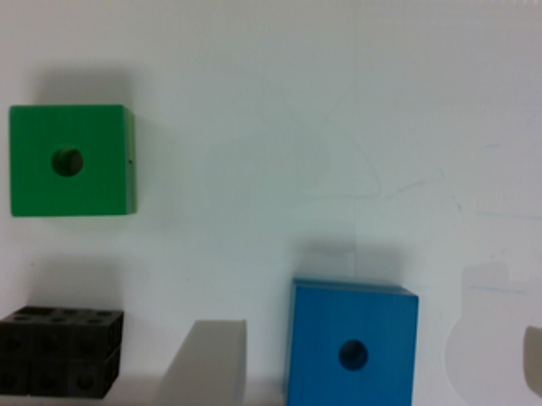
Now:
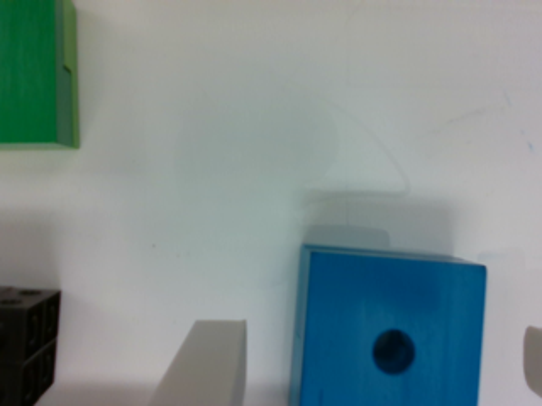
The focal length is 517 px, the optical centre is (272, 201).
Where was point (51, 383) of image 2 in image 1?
[117, 375]
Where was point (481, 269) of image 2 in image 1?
[415, 299]
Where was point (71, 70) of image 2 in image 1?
[132, 161]
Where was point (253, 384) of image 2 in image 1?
[258, 377]
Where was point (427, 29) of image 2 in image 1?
[382, 124]
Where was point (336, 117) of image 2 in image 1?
[316, 187]
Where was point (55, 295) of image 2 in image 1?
[120, 315]
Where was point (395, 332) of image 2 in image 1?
[355, 341]
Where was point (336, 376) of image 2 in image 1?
[313, 371]
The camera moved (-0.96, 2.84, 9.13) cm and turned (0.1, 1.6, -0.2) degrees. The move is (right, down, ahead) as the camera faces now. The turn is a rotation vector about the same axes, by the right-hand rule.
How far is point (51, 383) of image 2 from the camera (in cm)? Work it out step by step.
Same point in image 1: (117, 375)
Lens distortion: small
With the camera's turn undone = (117, 375) rotated by (-0.1, -1.6, 0.2) degrees = (100, 377)
Disparity in x = 100 - 51 = 49 px
Pixels from centre = 100 - 272 = -172 px
Depth = (focal length · move right - pixels from centre · move ahead) / disparity = (517 · (-0.96) - (-172) · 9.13) / 49 = (-496.32 - (-1570.36)) / 49 = 1074.04 / 49 = 21.9 cm
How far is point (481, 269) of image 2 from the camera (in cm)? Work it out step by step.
Same point in image 1: (415, 299)
Lens distortion: small
With the camera's turn undone = (415, 299) rotated by (-0.1, -1.6, 0.2) degrees = (399, 300)
Disparity in x = 399 - 481 = -82 px
Pixels from centre = 399 - 272 = 127 px
Depth = (focal length · move right - pixels from centre · move ahead) / disparity = (517 · (-0.96) - 127 · 9.13) / (-82) = (-496.32 - 1159.51) / (-82) = -1655.83 / (-82) = 20.2 cm
